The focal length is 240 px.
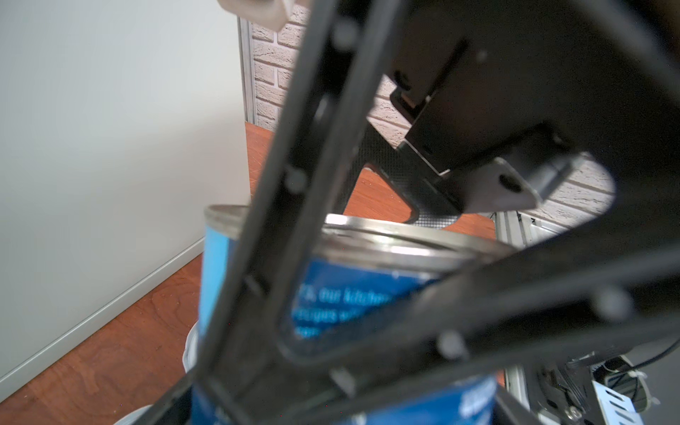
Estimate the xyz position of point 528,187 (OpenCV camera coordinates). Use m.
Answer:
(0.061, -0.010, 0.074)

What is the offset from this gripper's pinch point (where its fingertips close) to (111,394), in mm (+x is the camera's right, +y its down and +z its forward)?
(-202, 96, 122)

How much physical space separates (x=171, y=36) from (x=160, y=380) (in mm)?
297

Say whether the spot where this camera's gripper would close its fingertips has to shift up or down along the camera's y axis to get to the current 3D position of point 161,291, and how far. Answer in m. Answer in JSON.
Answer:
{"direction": "down", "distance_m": 0.029}

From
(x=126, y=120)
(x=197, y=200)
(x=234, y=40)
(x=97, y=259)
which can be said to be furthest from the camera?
(x=197, y=200)

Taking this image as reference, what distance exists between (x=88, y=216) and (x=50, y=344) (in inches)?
4.74

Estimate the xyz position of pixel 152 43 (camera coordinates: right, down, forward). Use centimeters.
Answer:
(-15.2, -14.0, 20.0)

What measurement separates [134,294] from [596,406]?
0.530 m

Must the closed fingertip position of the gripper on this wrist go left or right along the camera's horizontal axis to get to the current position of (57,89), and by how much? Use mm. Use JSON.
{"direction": "left", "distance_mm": 188}

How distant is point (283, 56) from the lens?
0.608 m

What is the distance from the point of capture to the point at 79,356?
23.3 cm

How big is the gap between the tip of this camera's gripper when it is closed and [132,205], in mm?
253

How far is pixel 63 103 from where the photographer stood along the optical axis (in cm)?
16.9

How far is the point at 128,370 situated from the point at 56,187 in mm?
167

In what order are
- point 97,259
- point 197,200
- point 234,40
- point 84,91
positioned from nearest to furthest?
point 84,91 < point 97,259 < point 234,40 < point 197,200

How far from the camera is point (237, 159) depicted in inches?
13.24

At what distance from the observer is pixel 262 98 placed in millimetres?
703

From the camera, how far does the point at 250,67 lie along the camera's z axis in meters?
0.659

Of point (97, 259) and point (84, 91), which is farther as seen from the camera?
point (97, 259)

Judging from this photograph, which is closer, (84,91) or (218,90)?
(84,91)

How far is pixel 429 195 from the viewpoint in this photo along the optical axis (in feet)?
0.398

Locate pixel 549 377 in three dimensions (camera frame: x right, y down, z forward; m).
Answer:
(0.251, 0.170, 0.278)

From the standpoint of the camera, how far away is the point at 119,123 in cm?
20.2

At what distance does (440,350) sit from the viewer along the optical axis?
1.13 inches

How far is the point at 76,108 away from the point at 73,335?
201mm

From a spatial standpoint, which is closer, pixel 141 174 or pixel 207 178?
pixel 141 174

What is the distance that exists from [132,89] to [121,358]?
0.238 m
